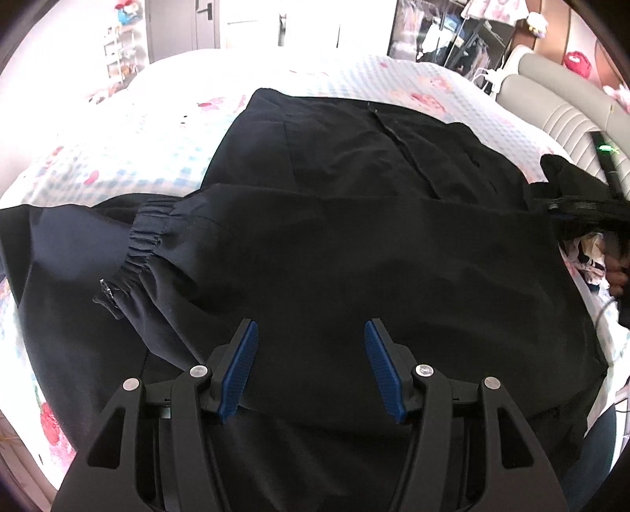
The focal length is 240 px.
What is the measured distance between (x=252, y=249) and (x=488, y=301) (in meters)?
0.218

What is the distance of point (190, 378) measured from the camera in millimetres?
67

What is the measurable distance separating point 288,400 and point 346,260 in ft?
0.372

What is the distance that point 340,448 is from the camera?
125 mm

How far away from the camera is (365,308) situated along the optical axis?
0.575 feet

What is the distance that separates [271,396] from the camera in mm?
133

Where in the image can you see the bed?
[118,158]

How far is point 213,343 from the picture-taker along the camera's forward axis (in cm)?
14.1

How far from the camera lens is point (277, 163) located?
24.7cm

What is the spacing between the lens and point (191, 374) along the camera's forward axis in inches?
2.73

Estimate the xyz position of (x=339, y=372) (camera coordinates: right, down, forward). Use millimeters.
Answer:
(19, 72, 149)

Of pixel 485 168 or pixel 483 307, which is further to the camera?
pixel 485 168

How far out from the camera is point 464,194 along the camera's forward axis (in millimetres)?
255

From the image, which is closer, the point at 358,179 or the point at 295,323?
the point at 295,323

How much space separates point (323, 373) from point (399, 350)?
0.250 feet

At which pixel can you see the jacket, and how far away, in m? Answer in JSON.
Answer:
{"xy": [354, 236], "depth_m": 0.203}

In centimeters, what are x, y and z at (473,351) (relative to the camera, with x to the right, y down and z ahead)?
(13.5, 7.3, 16.0)

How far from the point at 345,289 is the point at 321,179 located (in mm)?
124

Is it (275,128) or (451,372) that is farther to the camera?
(275,128)
